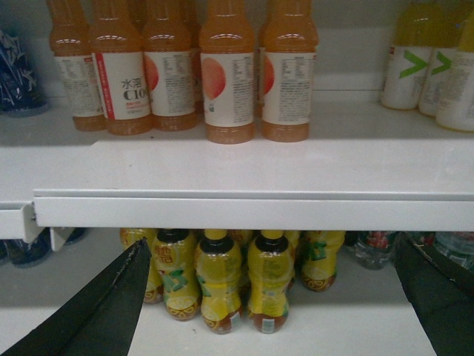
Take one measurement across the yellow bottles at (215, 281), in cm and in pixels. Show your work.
Actual size ≈ 6.0 cm
Edge pixels: (199, 281), (240, 281)
Apparent size = 240 - 199 = 41 px
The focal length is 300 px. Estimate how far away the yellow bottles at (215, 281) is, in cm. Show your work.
Distance = focal length * actual size / apparent size = 300 * 6.0 / 41 = 43.9 cm
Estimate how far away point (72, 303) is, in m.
0.071
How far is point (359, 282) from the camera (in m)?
0.559
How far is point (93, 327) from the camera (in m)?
0.068
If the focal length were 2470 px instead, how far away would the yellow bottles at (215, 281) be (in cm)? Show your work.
Distance = focal length * actual size / apparent size = 2470 * 6.0 / 41 = 361.5 cm
